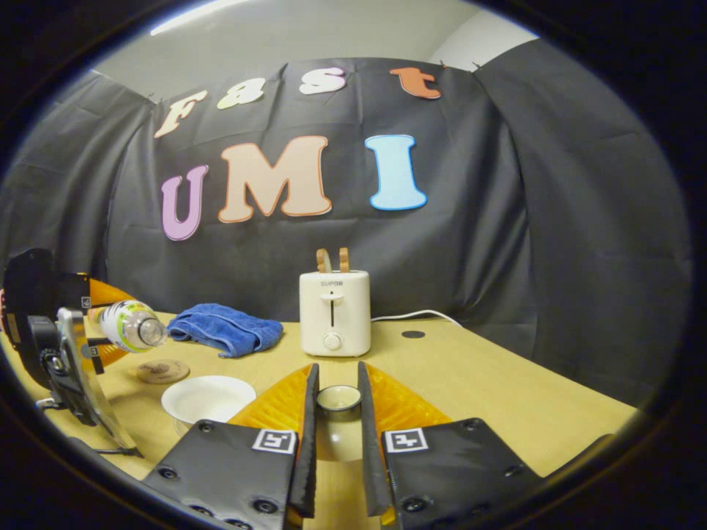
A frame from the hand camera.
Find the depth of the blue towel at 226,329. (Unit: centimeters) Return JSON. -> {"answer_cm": 41.1}
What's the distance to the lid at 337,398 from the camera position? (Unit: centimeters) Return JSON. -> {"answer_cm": 11.2}
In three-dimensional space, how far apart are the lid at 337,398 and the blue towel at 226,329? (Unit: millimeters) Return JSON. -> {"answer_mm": 395}
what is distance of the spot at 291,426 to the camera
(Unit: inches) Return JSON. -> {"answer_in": 2.8}
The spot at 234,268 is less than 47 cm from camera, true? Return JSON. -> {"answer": false}
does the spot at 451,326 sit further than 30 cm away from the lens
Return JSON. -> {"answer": true}
